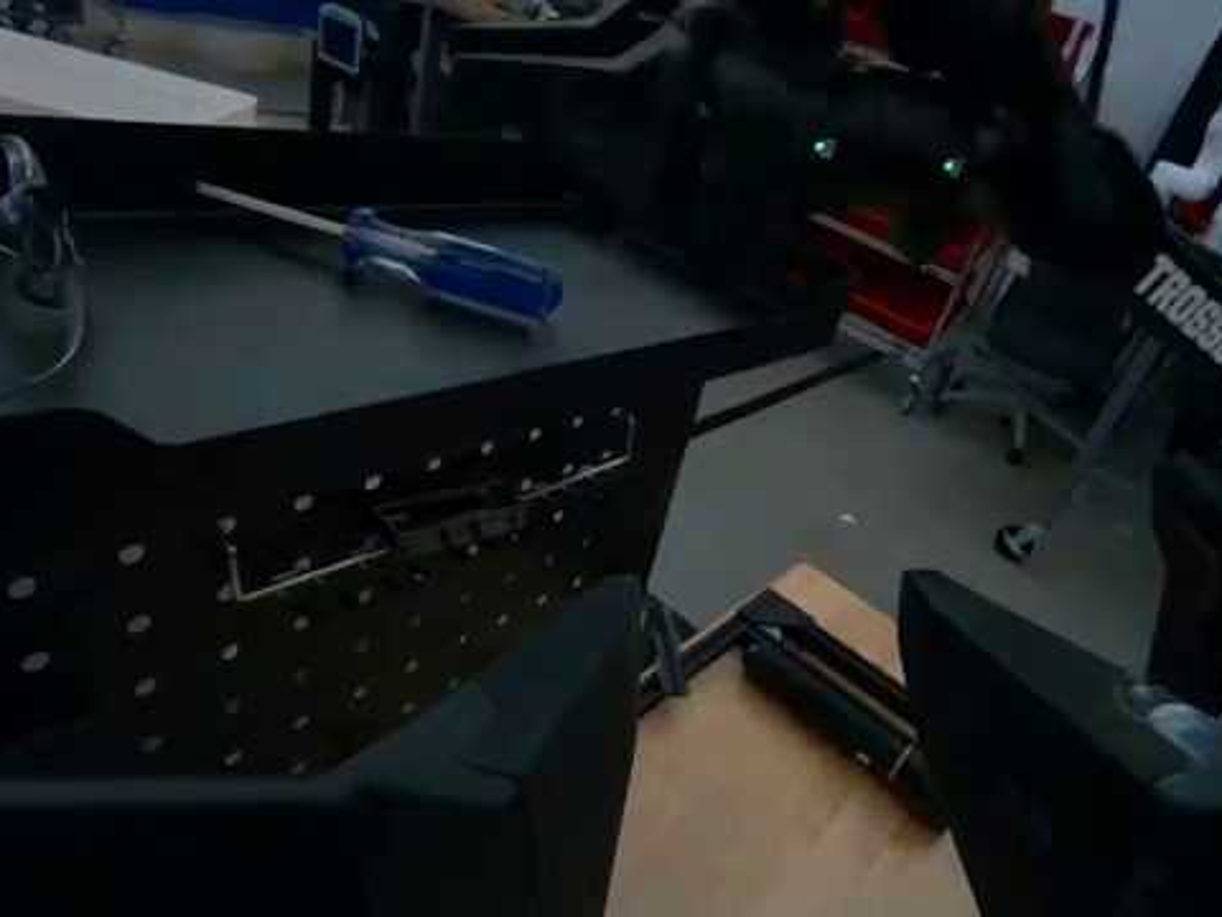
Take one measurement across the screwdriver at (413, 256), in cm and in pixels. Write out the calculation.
Actual size ~ 17.3 cm
Edges: (197, 184), (559, 305)
Size in pixels = sqrt((559 - 197)**2 + (305 - 184)**2) = 382 px
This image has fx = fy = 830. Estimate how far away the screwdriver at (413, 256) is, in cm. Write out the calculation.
Distance from the camera = focal length * actual size / size in pixels = 830 * 17.3 / 382 = 37.6 cm
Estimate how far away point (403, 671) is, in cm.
43.9
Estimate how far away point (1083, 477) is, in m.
2.662
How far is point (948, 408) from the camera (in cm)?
368.6
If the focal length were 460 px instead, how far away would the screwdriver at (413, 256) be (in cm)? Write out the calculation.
Distance from the camera = focal length * actual size / size in pixels = 460 * 17.3 / 382 = 20.8 cm
